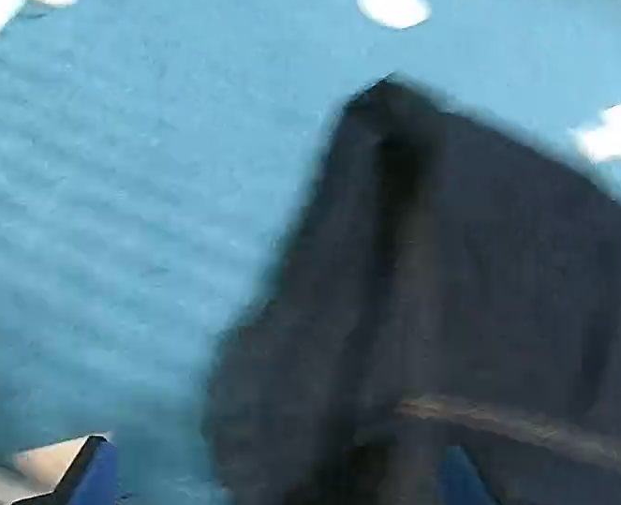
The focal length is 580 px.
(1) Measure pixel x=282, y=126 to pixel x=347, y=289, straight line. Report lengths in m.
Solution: about 0.094 m
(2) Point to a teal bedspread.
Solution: x=20, y=147
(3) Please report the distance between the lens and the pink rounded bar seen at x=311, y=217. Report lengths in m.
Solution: This image doesn't seem to have a pink rounded bar in it.
